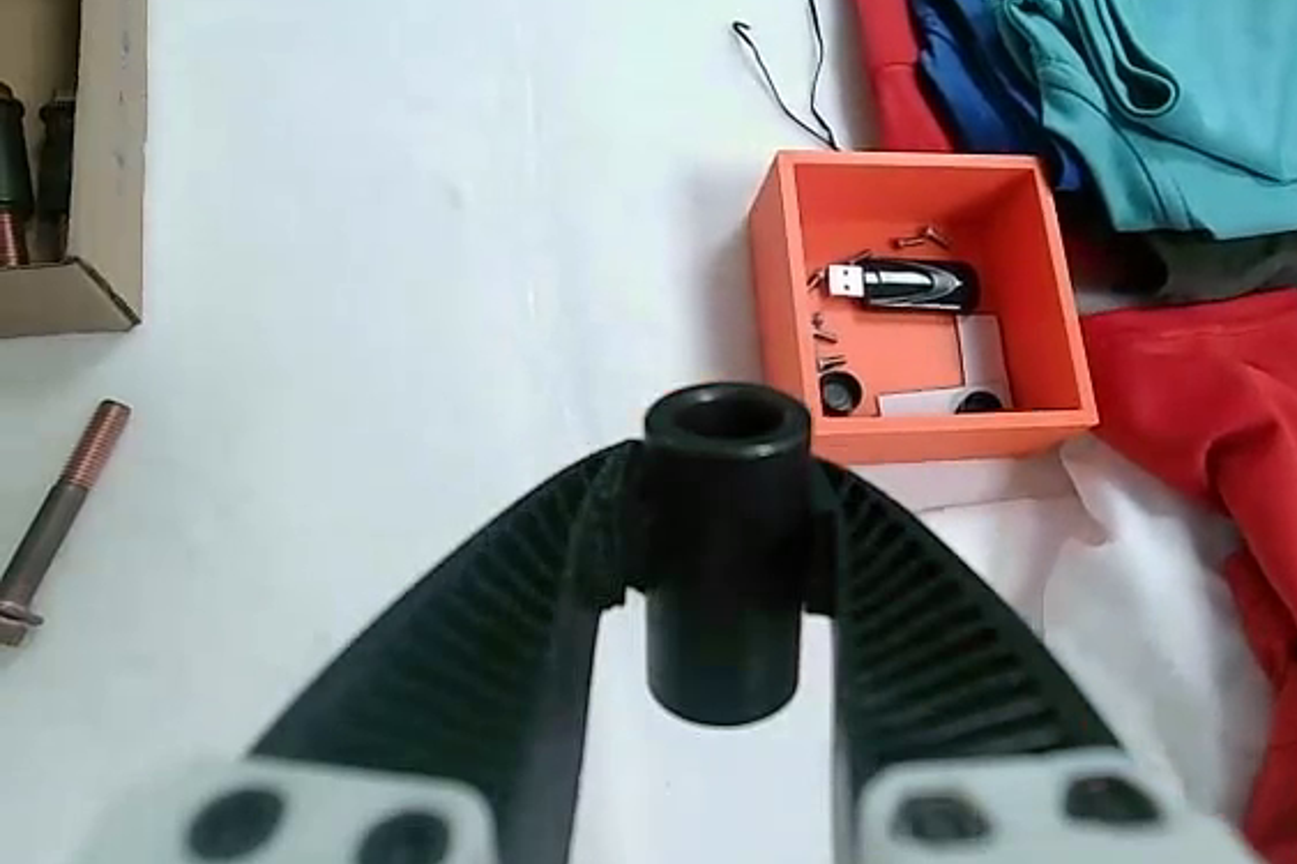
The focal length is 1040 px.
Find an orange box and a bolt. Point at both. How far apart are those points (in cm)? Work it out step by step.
Orange box: at (825, 206), depth ≈ 38.3 cm
Bolt: at (63, 501), depth ≈ 31.0 cm
Difference across the image ≈ 25.2 cm
Depth difference = 38.3 − 31.0 = 7.3 cm
Distance = √(difference across the image² + depth difference²) = √(25.2² + 7.3²) = 26.2 cm
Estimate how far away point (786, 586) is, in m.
0.136
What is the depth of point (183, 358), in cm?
33.8
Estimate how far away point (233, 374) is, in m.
0.339
